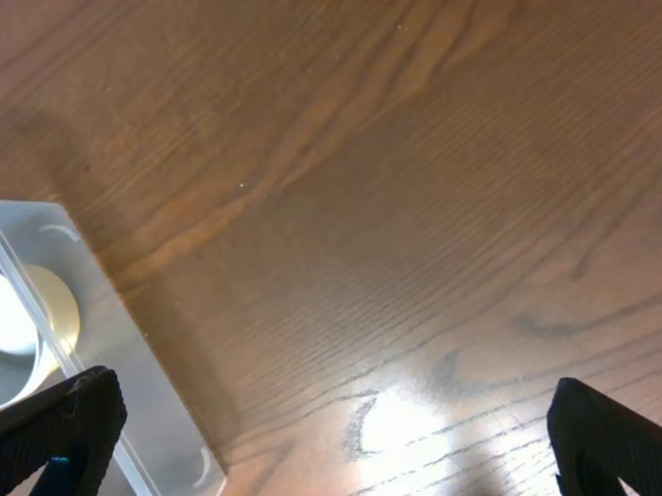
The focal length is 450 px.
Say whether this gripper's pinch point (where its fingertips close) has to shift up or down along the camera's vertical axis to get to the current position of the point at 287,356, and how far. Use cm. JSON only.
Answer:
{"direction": "down", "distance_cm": 5.6}

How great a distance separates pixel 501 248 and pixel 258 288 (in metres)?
0.192

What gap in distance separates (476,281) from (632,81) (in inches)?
6.76

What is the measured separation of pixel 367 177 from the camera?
1.120ft

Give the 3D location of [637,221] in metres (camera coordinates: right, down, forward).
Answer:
(0.215, -0.019, 0.311)

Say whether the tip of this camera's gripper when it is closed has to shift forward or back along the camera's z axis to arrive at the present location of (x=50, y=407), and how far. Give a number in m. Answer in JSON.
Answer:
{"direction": "back", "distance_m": 0.017}

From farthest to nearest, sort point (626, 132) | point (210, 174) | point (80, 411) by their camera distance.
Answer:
point (210, 174)
point (626, 132)
point (80, 411)

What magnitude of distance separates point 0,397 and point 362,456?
0.987 feet

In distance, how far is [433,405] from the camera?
0.355 metres

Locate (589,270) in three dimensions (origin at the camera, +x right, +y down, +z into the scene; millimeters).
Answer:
(187, 16, 321)

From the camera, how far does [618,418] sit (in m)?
0.073

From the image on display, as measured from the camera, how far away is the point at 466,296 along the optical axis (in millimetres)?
340

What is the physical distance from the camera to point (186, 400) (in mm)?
395

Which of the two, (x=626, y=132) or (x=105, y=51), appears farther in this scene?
(x=105, y=51)

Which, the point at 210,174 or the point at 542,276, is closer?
the point at 542,276

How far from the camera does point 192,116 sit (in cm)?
36.0

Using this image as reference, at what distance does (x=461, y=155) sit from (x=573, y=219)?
0.301 ft

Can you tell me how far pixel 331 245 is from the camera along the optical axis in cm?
35.3

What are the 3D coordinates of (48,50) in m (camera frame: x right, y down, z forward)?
(-0.240, -0.169, 0.376)

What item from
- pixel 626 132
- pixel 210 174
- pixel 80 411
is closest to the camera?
pixel 80 411

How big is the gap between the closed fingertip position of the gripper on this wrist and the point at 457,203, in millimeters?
264

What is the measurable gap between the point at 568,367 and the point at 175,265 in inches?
12.67

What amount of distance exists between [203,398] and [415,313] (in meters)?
0.201

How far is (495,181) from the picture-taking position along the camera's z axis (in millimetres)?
325

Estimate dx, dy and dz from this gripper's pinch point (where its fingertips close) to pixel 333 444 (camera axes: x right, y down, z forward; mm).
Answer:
(2, 131, 281)

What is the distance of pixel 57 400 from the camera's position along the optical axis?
0.261 ft
